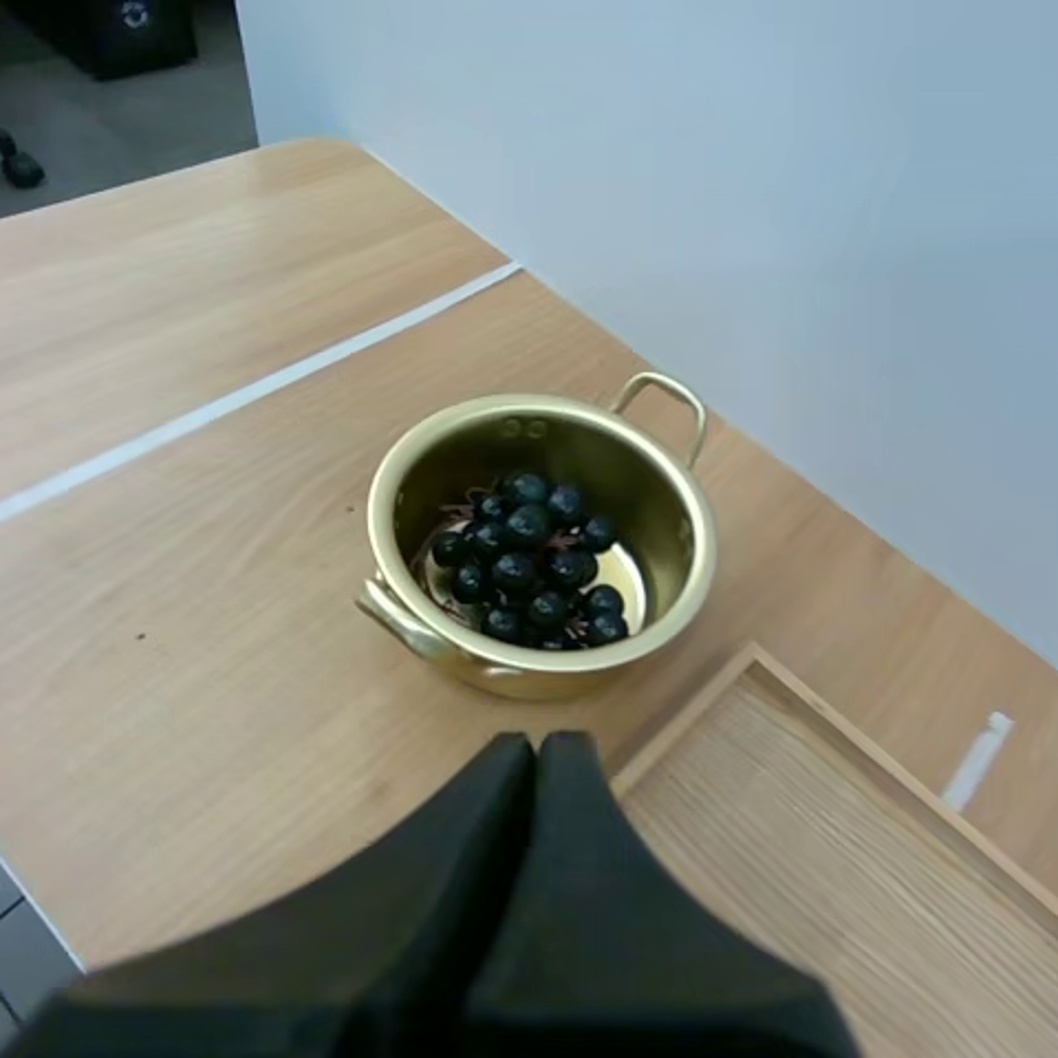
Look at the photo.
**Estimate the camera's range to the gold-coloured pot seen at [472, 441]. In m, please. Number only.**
0.444

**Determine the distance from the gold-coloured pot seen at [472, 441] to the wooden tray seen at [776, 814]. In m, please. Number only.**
0.240

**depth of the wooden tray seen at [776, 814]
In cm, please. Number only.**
40.5

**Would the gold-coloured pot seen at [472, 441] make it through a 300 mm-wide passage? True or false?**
True.

